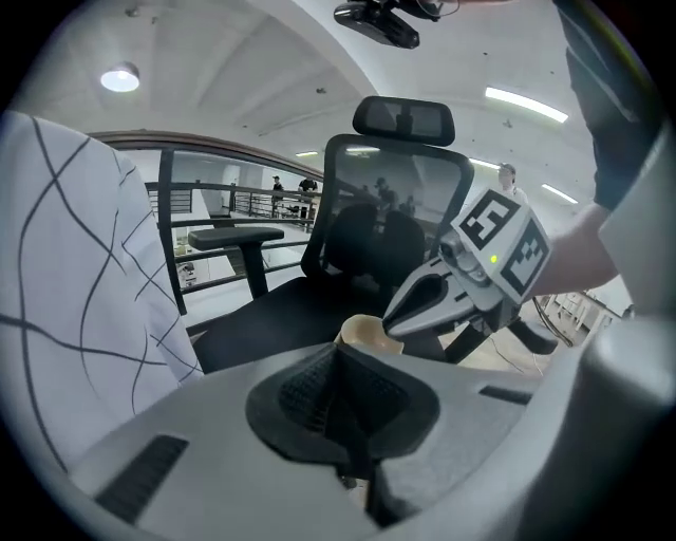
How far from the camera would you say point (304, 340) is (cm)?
Depth: 30.3 centimetres.

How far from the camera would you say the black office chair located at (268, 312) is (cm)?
Approximately 34.5 centimetres.

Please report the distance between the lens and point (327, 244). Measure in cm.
Depth: 54.0 centimetres.

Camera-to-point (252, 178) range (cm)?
It's roughly 553.8 centimetres from the lens.

